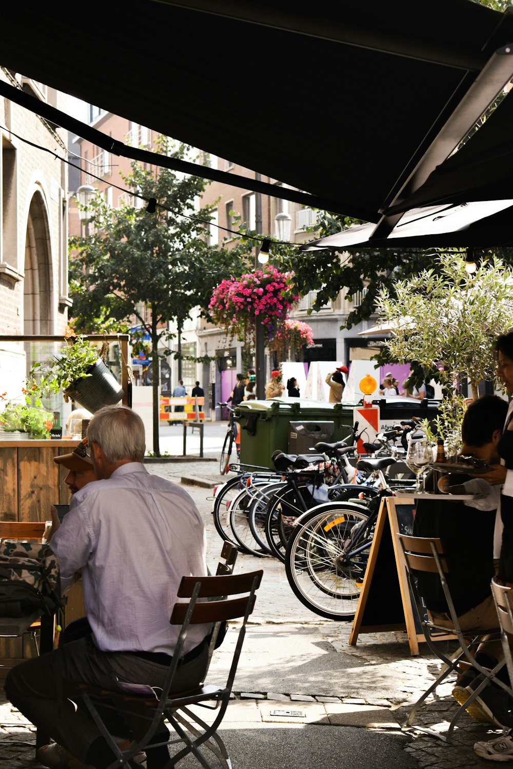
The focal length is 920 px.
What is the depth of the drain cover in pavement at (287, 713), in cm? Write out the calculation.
Opposite edges: (270, 712), (305, 714)
True size ≈ 18.7 cm
Size in pixels = √((305 − 270)² + (714 − 712)²) = 35 px
Depth = focal length × true size ÷ size in pixels = 920 × 18.7 ÷ 35 = 491.5 cm
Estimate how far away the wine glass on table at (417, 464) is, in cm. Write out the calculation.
Opposite edges: (423, 433), (417, 490)
True size ≈ 38.5 cm
Size in pixels = √((423 − 417)² + (490 − 433)²) = 57 px
Depth = focal length × true size ÷ size in pixels = 920 × 38.5 ÷ 57 = 621.4 cm
